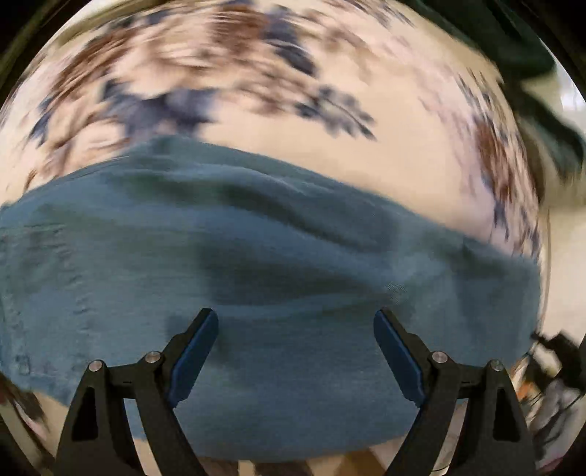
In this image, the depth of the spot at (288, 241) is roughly 146 millimeters.
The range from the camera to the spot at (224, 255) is 138 millimeters.
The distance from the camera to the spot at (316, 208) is 151 millimeters.
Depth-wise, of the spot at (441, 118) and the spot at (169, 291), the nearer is the spot at (169, 291).
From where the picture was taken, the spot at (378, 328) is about 111 millimeters away.
